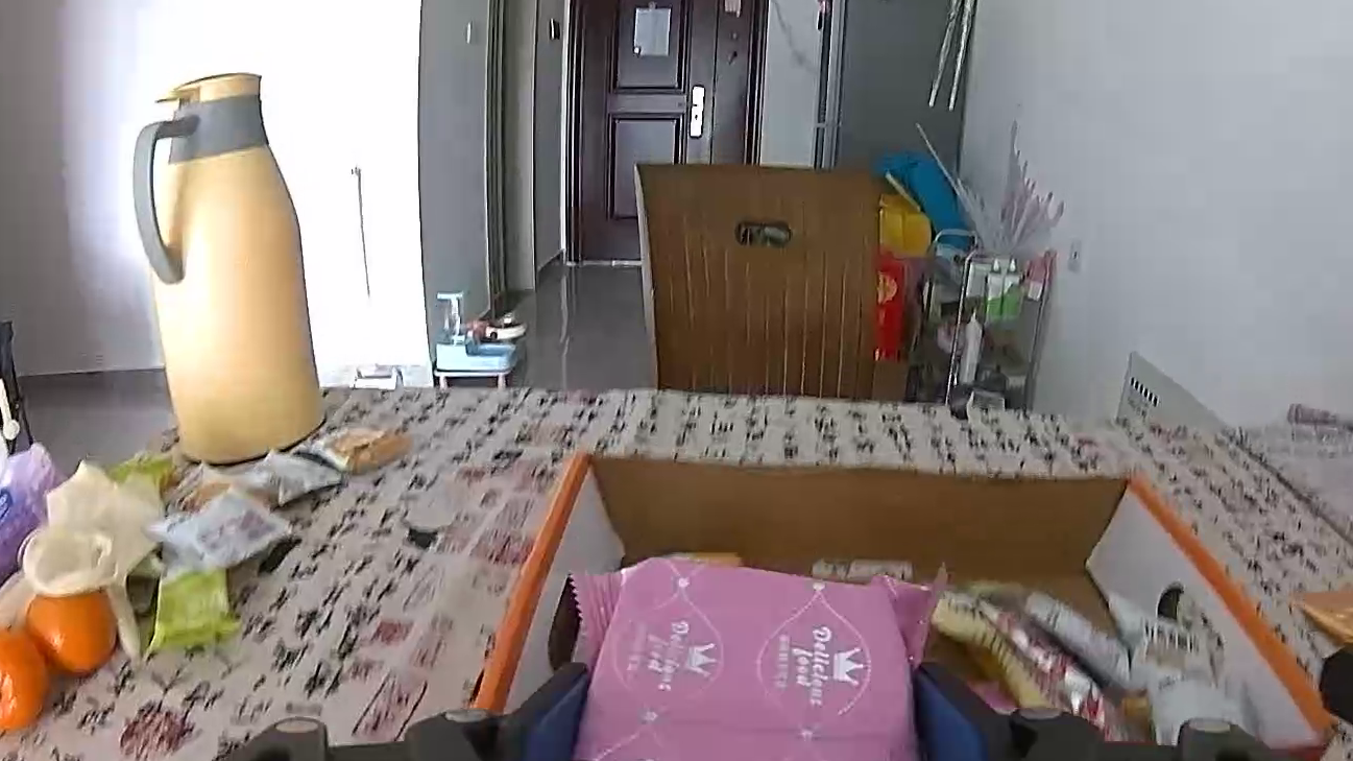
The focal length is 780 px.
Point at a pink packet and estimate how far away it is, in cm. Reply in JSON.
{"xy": [750, 719], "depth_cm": 12.8}
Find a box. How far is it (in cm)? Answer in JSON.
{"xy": [1058, 536], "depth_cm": 44.7}
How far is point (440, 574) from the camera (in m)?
0.427
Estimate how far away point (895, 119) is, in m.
2.773
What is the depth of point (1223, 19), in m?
1.063
